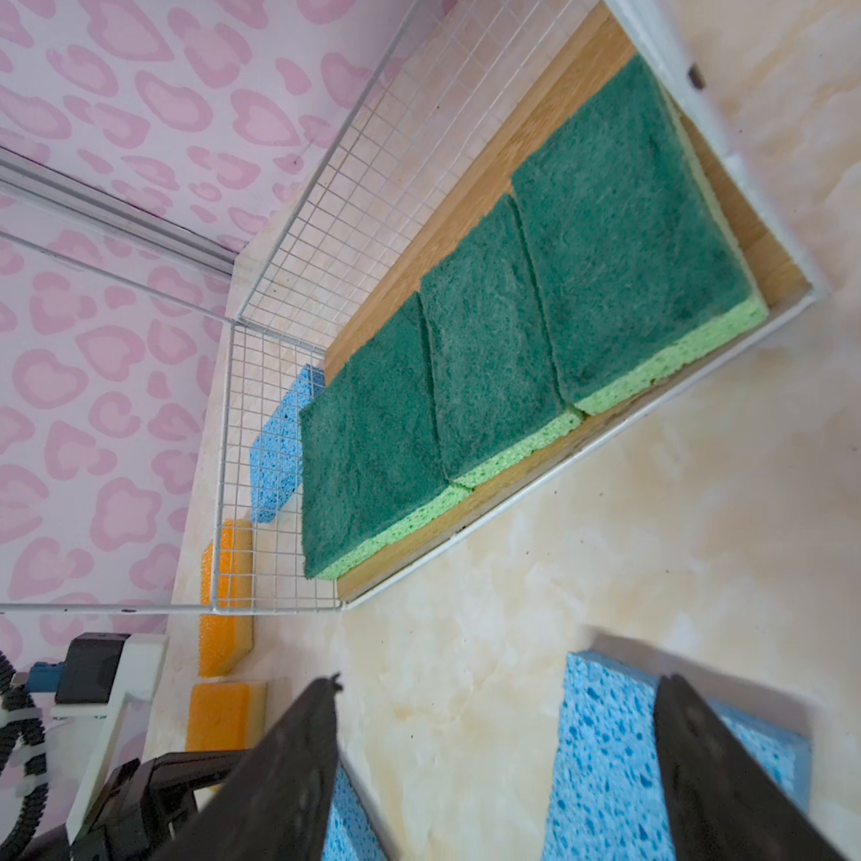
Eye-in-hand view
**Question:** To get my fingers lined up with the orange-topped sponge at <227, 631>, which way and how far do I move sideways in millimetres?
**Answer:** For the orange-topped sponge at <227, 631>: 223 mm left.

**Question:** from the fingertips, is the blue sponge at <275, 455> under 200 mm away
**Answer:** no

**Question:** how far is the hand from the dark green sponge at <504, 413> at the finger tips
Give it in millimetres.
**Answer:** About 124 mm straight-line.

**Question:** How much distance separates the camera from the orange-topped sponge at <227, 631> in millimetres?
**Answer:** About 417 mm.

